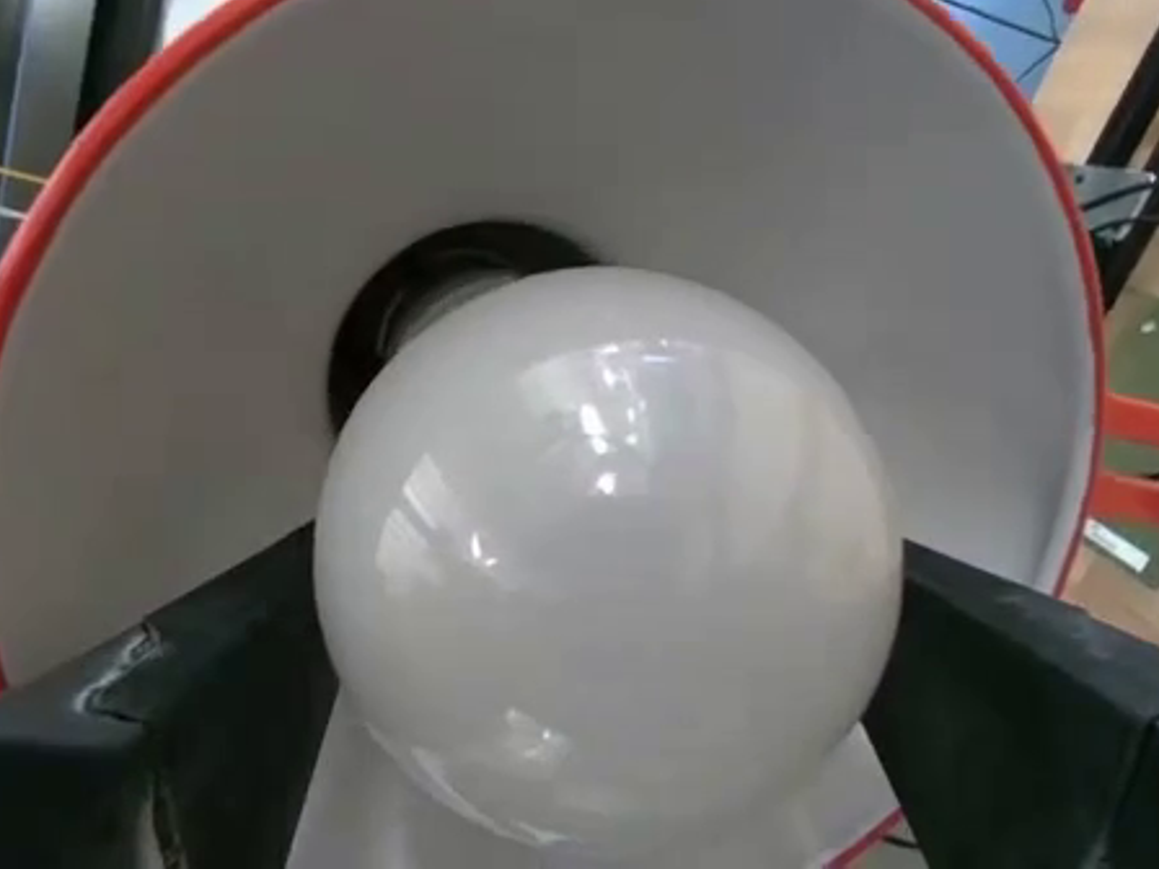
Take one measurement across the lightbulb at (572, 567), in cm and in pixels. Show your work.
Physical size ≈ 5.7 cm
Endpoints: (314, 567), (901, 567)
Size in pixels = 901 − 314 = 587 px
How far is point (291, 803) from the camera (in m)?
0.085
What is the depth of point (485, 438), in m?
0.077
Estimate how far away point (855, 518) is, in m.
0.078
